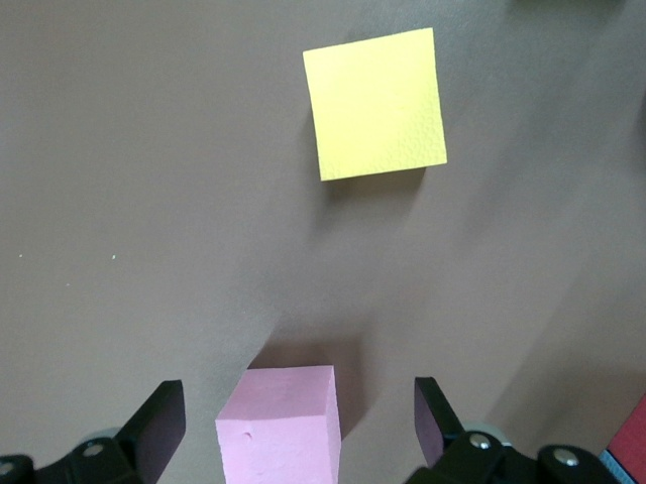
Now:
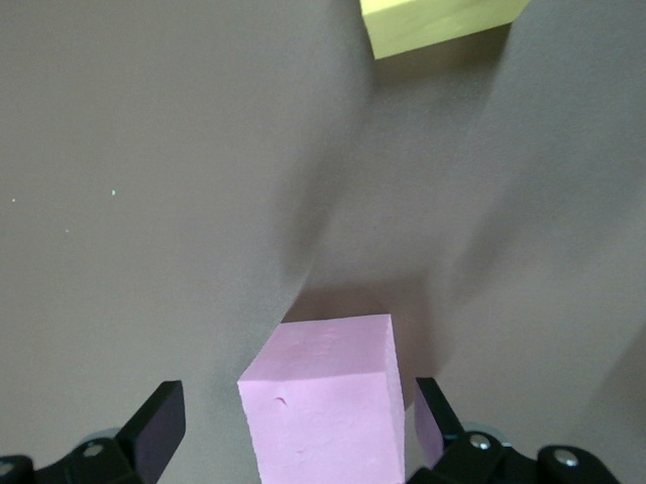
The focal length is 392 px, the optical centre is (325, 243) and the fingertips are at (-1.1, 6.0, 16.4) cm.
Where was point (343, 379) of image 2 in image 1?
[295, 420]
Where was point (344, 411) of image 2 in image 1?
[294, 443]
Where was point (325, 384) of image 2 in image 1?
[281, 423]
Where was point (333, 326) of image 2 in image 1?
[289, 374]
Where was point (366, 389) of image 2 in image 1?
[311, 427]
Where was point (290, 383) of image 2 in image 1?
[255, 422]
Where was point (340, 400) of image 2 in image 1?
[292, 435]
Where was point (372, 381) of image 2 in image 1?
[316, 421]
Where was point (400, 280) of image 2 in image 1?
[341, 340]
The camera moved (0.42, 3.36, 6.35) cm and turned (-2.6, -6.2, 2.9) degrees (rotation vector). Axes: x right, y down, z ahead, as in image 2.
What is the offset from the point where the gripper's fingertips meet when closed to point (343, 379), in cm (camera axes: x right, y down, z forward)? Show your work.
In image 1: (295, 420)
Lens distortion: small
With the camera's turn undone = (295, 420) rotated by (2.6, 6.2, -2.9) degrees = (346, 399)
Shift in y = 399 - 379 = 20 px
Pixels from centre = 399 - 243 = 156 px
Depth = (focal length * move down - pixels from centre * move ahead) / shift = (392 * 3.36 - 156 * 6.35) / 20 = (1317.12 - 990.6) / 20 = 326.52 / 20 = 16.3 cm
Right of the camera = (x - centre x) * depth / focal length = (343 - 325) * 16.3 / 392 = 0.7 cm
Down from the camera = (y - centre y) * depth / focal length = (379 - 243) * 16.3 / 392 = 5.7 cm
Offset = (right, down, depth) - fingertips = (0.7, 5.7, 16.3) - (-1.1, 6.0, 16.4) = (1.8, -0.3, -0.1) cm
Between the fingers? yes
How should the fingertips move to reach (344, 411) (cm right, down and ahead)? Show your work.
In image 1: (294, 443)
Lens distortion: small, but the shift is too small to rely on once the turn is undone
Depth by eye: about 15.7 cm
Right of the camera = (x - centre x) * depth / focal length = (344 - 325) * 15.7 / 392 = 0.8 cm
Down from the camera = (y - centre y) * depth / focal length = (411 - 243) * 15.7 / 392 = 6.7 cm
Offset = (right, down, depth) - fingertips = (0.8, 6.7, 15.7) - (-1.1, 6.0, 16.4) = (1.9, 0.7, -0.7) cm
Between the fingers? yes
